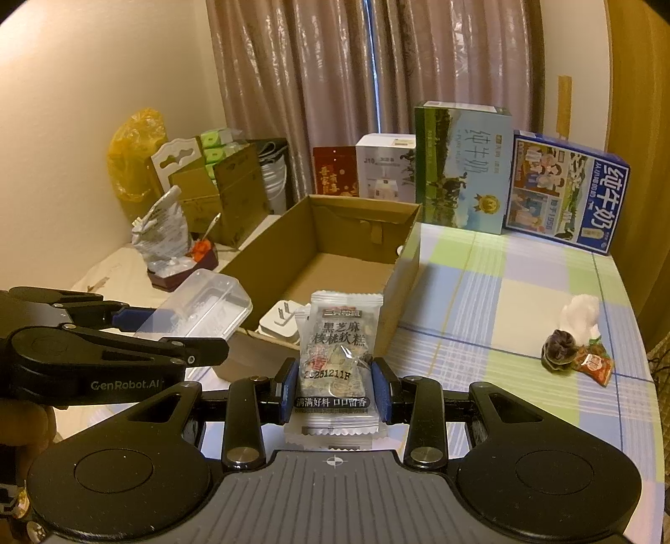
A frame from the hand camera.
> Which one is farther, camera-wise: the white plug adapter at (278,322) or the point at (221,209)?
point at (221,209)
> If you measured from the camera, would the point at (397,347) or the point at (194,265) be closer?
point at (397,347)
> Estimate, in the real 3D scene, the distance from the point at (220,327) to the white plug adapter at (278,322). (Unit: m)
0.195
